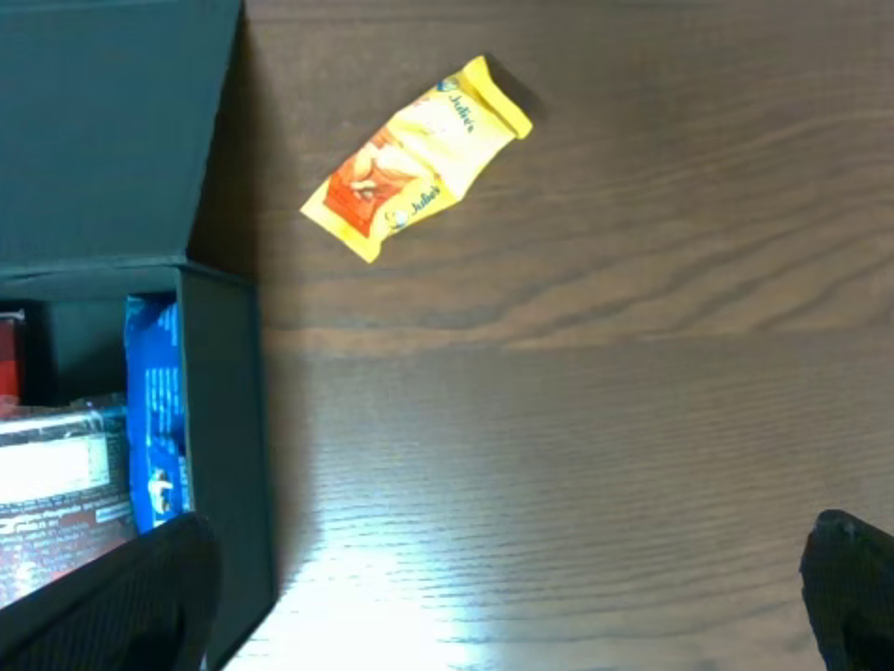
Input: Would you say the blue packet is left or right of the gripper?
Output: left
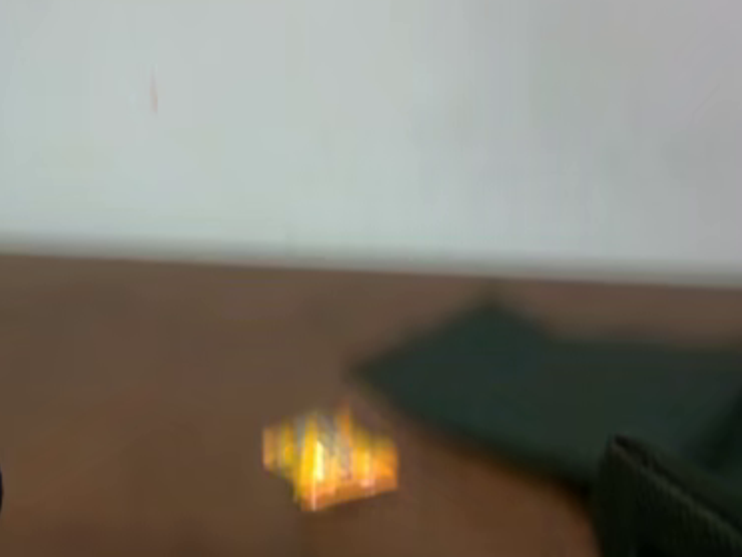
Input: Would you say the small yellow packet is left or right of the gripper?
Output: right
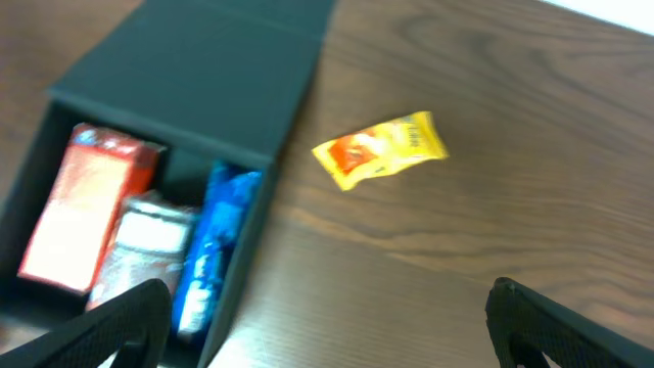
Input: Would you say the small yellow packet is left or right of the gripper?
Output: right
